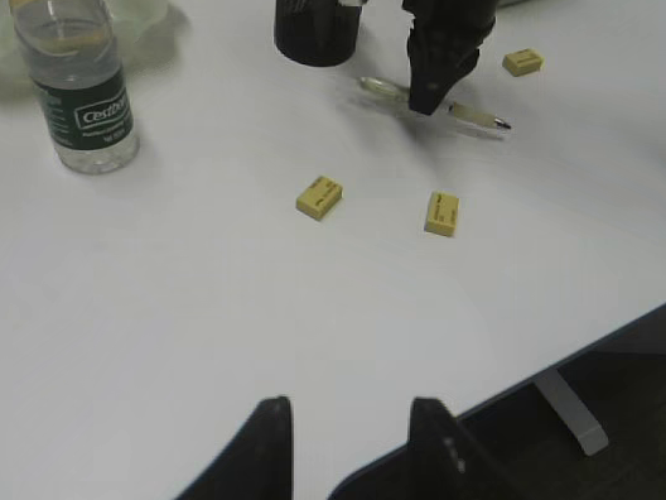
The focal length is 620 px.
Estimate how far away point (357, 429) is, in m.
0.360
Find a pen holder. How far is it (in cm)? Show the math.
Pixel: (314, 27)
Opposite edges: (275, 31), (357, 31)
Span in the image = 357 - 275 = 82 px
True span ≈ 7.4 cm
Depth = focal length · true span / span in the image = 620 · 7.4 / 82 = 56.0 cm
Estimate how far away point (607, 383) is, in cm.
120.4
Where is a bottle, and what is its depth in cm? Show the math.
Pixel: (64, 34)
Opposite edges: (38, 89), (121, 68)
Span in the image = √((121 - 38)² + (89 - 68)²) = 86 px
True span ≈ 5.3 cm
Depth = focal length · true span / span in the image = 620 · 5.3 / 86 = 38.2 cm
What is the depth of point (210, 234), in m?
0.435
